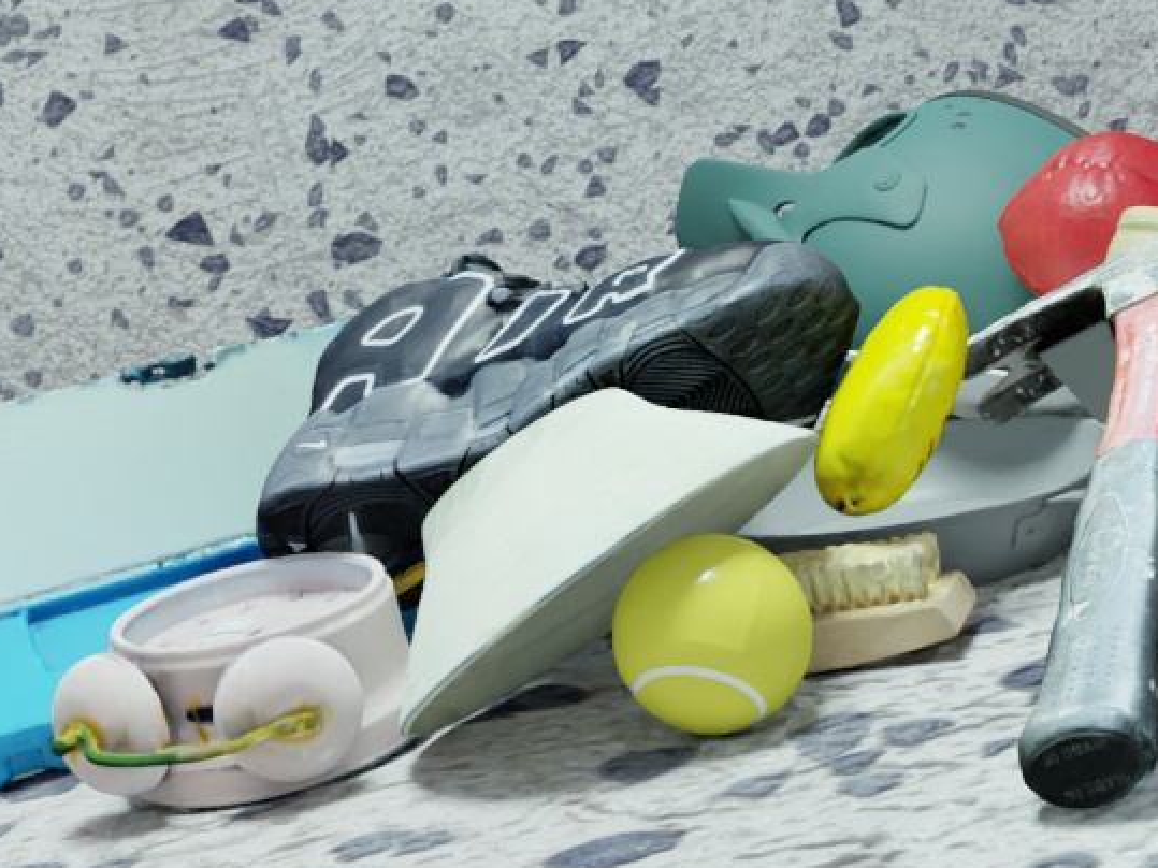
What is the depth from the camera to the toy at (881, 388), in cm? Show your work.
Opposite edges: (949, 288), (838, 512)
True span across the view ≈ 9.3 cm
Apparent span = √((949 − 838)² + (512 − 288)²) = 250 px
Focal length ≈ 1970 px
Depth = focal length × true span / apparent span = 1970 × 9.3 / 250 = 73.3 cm
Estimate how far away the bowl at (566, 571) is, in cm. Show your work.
Opposite edges: (407, 738), (799, 426)
True span across the view ≈ 17.5 cm
Apparent span = √((799 − 407)² + (738 − 426)²) = 501 px
Depth = focal length × true span / apparent span = 1970 × 17.5 / 501 = 68.8 cm
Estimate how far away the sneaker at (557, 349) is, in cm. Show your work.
Opposite edges: (256, 505), (847, 280)
True span across the view ≈ 25.5 cm
Apparent span = √((847 − 256)² + (505 − 280)²) = 632 px
Depth = focal length × true span / apparent span = 1970 × 25.5 / 632 = 79.5 cm
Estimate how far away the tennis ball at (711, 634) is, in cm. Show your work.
Opposite edges: (611, 634), (813, 634)
True span across the view ≈ 6.6 cm
Apparent span = 813 − 611 = 202 px
Depth = focal length × true span / apparent span = 1970 × 6.6 / 202 = 64.4 cm
